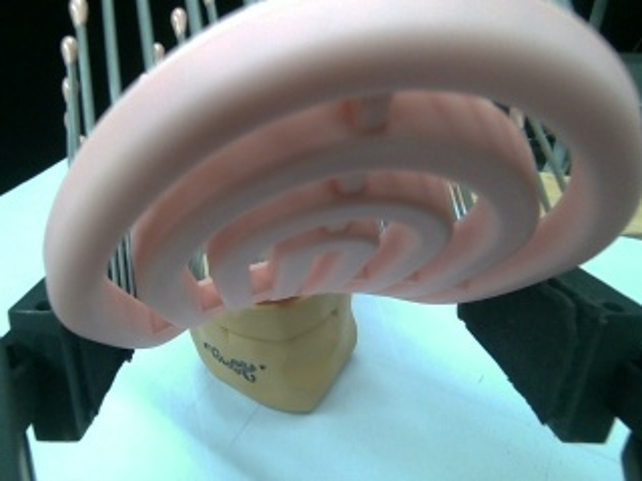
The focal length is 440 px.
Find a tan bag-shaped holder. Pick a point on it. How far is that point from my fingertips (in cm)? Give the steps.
Where the fingertips would meet: pixel (302, 265), depth ≈ 11.2 cm
Tan bag-shaped holder: pixel (275, 347), depth ≈ 17.7 cm
Forward = object depth - fingertip depth = 17.7 - 11.2 = 6.5 cm
Right of the fingertips ≈ -0.6 cm
Down from the fingertips ≈ 3.7 cm
Straight-line distance = √(forward² + right² + down²) = √(6.5² + (-0.6)² + 3.7²) = 7.5 cm
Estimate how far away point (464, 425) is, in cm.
19.2
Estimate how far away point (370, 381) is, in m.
0.217
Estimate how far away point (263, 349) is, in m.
0.180
